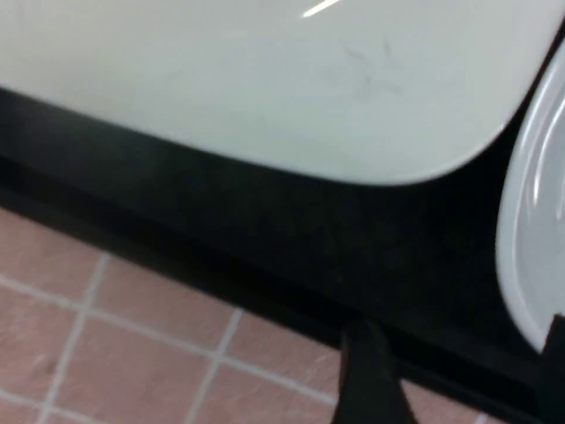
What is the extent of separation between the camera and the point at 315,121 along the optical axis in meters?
0.161

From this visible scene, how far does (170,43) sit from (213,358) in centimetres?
10.8

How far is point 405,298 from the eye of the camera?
0.186 metres

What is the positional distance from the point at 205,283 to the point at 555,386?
0.335ft

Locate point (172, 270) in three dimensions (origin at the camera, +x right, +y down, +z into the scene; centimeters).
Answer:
(-3.5, 1.9, 16.8)

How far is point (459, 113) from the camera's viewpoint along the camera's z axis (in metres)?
0.154

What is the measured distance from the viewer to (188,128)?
0.155 meters

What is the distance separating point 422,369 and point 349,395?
0.109 m

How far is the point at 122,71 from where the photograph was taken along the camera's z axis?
16.1 centimetres

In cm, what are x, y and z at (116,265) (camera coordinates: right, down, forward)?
(-5.7, 1.8, 18.1)

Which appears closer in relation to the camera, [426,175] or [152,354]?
[426,175]

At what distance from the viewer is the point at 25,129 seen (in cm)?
16.9

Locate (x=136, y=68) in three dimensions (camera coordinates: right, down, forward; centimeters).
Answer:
(-4.5, -4.4, 16.3)

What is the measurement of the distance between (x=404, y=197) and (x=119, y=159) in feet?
0.309

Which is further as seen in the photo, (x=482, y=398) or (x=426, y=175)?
(x=482, y=398)

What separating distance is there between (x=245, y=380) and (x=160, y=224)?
6.5 cm

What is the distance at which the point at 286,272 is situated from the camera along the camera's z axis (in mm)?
183

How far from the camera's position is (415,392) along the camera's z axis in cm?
19.4

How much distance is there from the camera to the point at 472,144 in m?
0.149

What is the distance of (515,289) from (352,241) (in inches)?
2.03
